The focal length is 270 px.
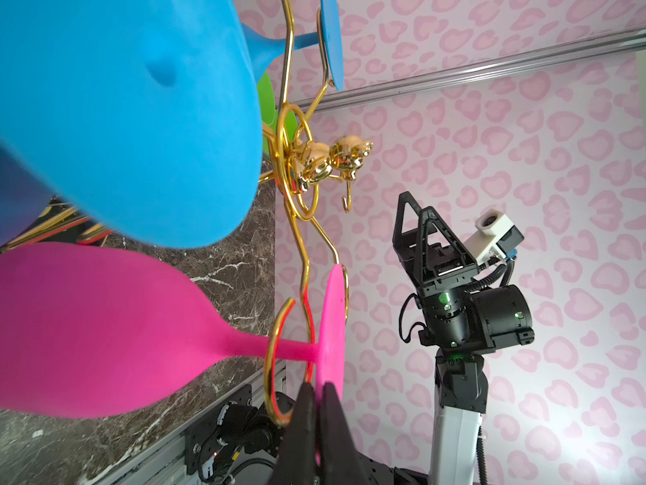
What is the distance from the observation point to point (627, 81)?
0.685 meters

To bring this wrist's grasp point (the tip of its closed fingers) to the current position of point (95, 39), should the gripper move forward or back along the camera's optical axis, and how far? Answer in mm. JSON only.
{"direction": "back", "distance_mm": 48}

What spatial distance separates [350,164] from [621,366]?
88.7 centimetres

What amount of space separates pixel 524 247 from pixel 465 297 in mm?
474

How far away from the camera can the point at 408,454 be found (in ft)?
2.430

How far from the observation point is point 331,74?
0.665 feet

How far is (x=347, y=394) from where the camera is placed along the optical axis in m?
0.797

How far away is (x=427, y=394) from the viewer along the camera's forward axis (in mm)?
746

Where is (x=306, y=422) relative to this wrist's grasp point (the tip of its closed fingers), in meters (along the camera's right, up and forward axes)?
(-0.001, 0.006, -0.021)

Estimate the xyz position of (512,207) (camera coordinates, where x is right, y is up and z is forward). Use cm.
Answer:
(50.2, 8.6, 73.5)

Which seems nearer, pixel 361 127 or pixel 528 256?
pixel 528 256

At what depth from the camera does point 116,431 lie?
0.334 meters

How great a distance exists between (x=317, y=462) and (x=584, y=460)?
0.935m

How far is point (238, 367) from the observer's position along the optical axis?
0.591m

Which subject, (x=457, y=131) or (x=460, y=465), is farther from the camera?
(x=457, y=131)

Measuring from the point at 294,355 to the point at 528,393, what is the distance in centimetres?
83.2

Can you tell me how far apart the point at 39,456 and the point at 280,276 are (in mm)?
640

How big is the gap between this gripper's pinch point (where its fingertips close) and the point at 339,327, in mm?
45

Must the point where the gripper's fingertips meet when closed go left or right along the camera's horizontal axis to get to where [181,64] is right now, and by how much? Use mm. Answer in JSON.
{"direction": "left", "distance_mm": 30}

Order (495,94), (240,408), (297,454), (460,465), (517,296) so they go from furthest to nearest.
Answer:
(495,94) → (240,408) → (460,465) → (517,296) → (297,454)

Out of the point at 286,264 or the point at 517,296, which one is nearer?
the point at 517,296

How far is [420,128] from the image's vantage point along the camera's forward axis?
805mm

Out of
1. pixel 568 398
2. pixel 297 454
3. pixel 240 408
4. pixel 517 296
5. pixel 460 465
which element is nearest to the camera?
pixel 297 454

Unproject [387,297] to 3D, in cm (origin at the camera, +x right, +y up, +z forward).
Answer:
(18.7, -15.0, 79.6)

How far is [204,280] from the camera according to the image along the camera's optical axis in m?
0.503

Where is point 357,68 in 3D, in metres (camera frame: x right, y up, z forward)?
(0.093, 0.445, 0.748)

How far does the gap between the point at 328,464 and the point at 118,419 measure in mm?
414
